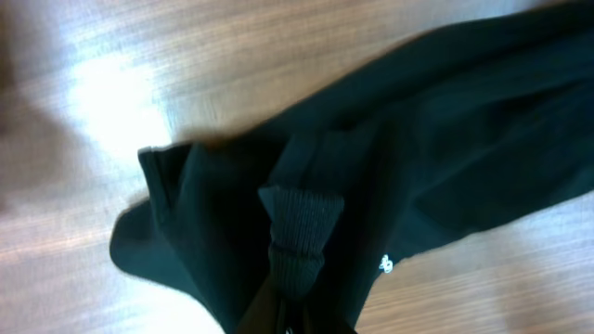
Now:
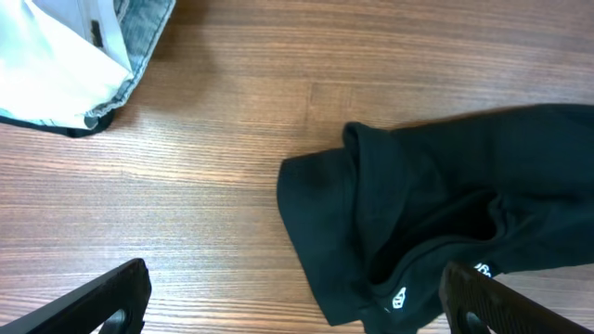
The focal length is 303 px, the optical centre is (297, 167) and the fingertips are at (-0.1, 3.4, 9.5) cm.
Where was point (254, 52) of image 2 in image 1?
[87, 95]
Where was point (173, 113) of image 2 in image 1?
[37, 185]
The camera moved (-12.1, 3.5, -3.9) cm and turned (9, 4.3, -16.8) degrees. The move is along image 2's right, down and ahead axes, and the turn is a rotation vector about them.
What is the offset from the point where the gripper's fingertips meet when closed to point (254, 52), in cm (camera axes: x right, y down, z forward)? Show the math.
Same point in image 1: (87, 95)
Lens distortion: small
With the camera's turn undone = (87, 95) rotated by (-9, -4.3, 16.8) degrees = (85, 80)
Shift in x = 85 - 254 = -169 px
Pixels from centre = 85 - 297 = -212 px
Depth = (focal length · move right - pixels from centre · move ahead) / shift = (303 · (-12.1) - (-212) · (-3.9)) / (-169) = (-3666.3 - 826.8) / (-169) = -4493.1 / (-169) = 26.6 cm
Right of the camera = (x - centre x) · depth / focal length = (254 - 297) · 26.6 / 303 = -3.8 cm
Down from the camera = (y - centre y) · depth / focal length = (52 - 167) · 26.6 / 303 = -10.1 cm
From the fingertips = (right, down, depth) - fingertips = (-3.8, -10.1, 26.6) - (-0.1, 3.4, 9.5) = (-3.7, -13.5, 17.1) cm
Between the fingers? no
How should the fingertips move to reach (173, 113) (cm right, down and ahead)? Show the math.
Same point in image 1: (37, 185)
Lens distortion: small
With the camera's turn undone = (37, 185) rotated by (-9, -4.3, 16.8) degrees = (-6, 150)
Shift in x = -6 - 173 = -179 px
Pixels from centre = -6 - 297 = -303 px
Depth = (focal length · move right - pixels from centre · move ahead) / shift = (303 · (-12.1) - (-303) · (-3.9)) / (-179) = (-3666.3 - 1181.7) / (-179) = -4848 / (-179) = 27.1 cm
Right of the camera = (x - centre x) · depth / focal length = (173 - 297) · 27.1 / 303 = -11.1 cm
Down from the camera = (y - centre y) · depth / focal length = (113 - 167) · 27.1 / 303 = -4.8 cm
From the fingertips = (right, down, depth) - fingertips = (-11.1, -4.8, 27.1) - (-0.1, 3.4, 9.5) = (-11.0, -8.2, 17.6) cm
Between the fingers? no
